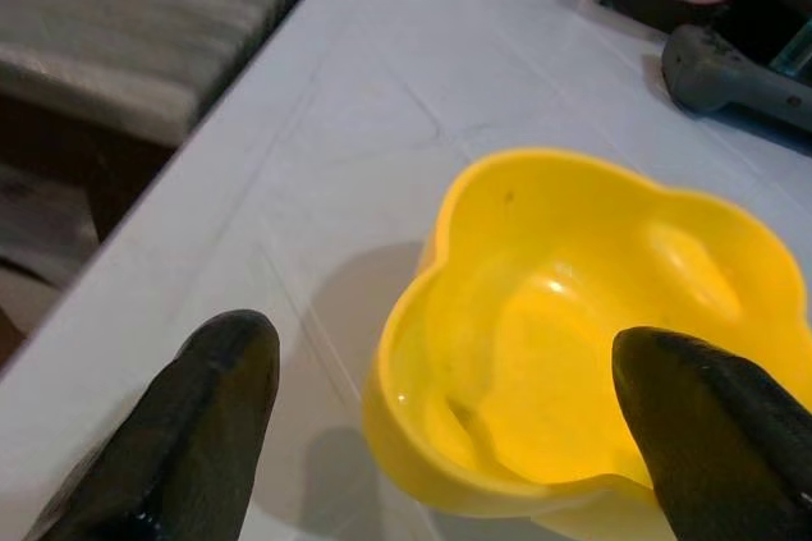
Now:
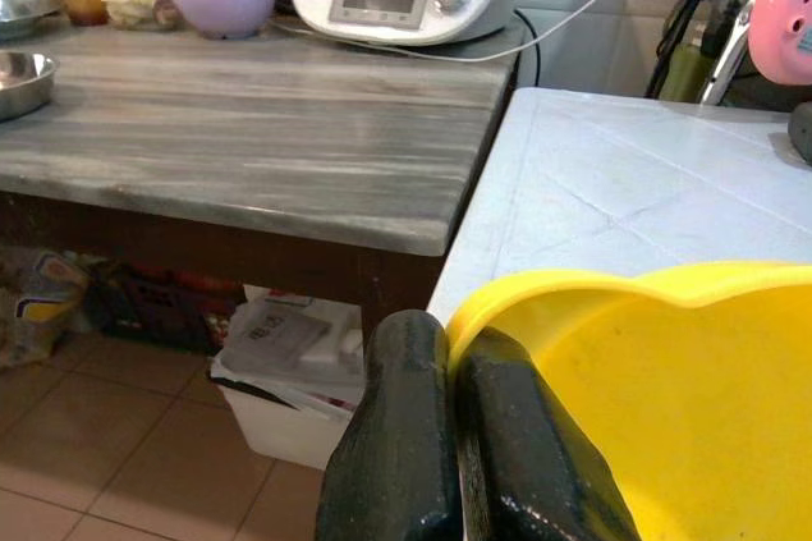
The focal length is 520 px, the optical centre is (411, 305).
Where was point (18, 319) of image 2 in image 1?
out of view
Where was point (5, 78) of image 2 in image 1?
out of view
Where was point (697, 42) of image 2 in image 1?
out of view
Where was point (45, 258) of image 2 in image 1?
out of view
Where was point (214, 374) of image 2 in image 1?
out of view
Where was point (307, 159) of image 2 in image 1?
out of view
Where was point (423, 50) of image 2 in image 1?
out of view
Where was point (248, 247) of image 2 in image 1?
out of view
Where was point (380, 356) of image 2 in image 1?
on the gripper
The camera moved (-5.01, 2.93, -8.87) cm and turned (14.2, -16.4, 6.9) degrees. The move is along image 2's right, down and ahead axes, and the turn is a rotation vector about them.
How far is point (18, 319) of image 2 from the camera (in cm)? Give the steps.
Match in image 1: out of view, so can't triangulate
Depth ≈ 105.5 cm
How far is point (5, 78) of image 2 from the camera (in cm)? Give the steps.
Match in image 1: out of view, so can't triangulate
Depth ≈ 49.3 cm
